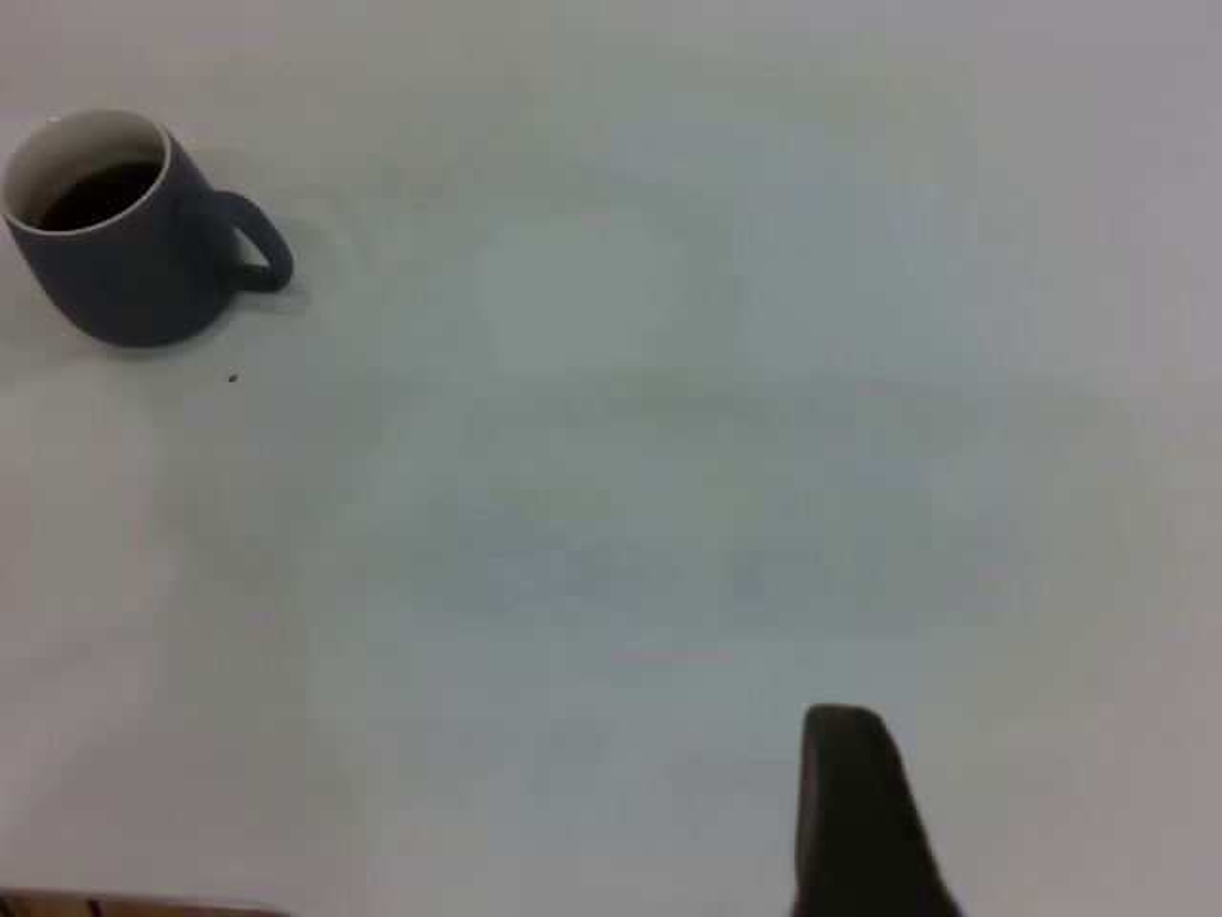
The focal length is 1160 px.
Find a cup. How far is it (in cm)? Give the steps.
Location: (121, 237)
Opposite edges: (52, 302), (201, 174)
Apparent size = sqrt((201 - 52)**2 + (302 - 174)**2) = 196 px
Real size ~ 9.4 cm
Depth = focal length * real size / apparent size = 1160 * 9.4 / 196 = 55.6 cm
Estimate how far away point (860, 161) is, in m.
0.640
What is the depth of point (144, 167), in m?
0.561
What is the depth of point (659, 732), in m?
0.484
